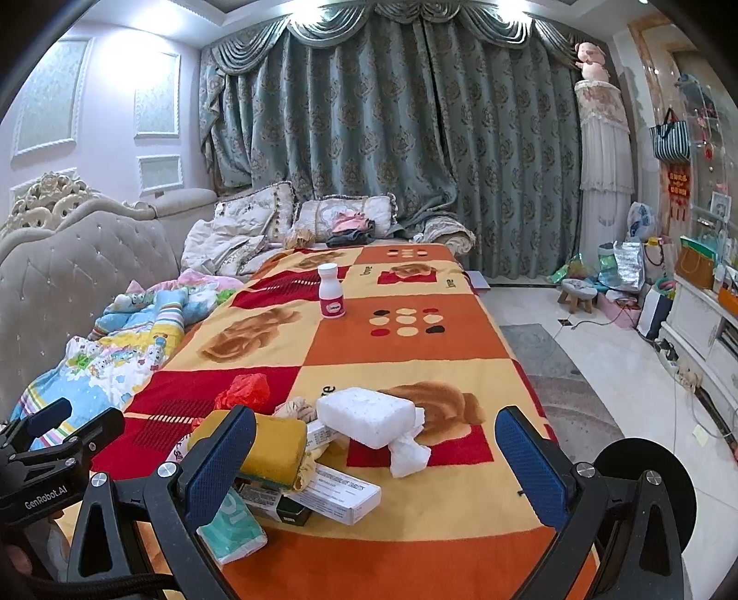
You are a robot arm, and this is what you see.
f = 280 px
less depth (the white carton seen at x=341, y=494 vs the foam block seen at x=369, y=415) = the white carton
distance the small stool seen at x=576, y=293 to the sponge seen at x=274, y=445 = 191.0 cm
camera depth of the small stool seen at x=576, y=293 = 147.4 cm
less depth (the crumpled tissue seen at x=408, y=454 vs the sponge seen at x=274, y=445) = the sponge
point x=176, y=343 or point x=447, y=112 in front = point x=176, y=343
depth order point x=133, y=372 vs point x=419, y=178 - farther = point x=419, y=178
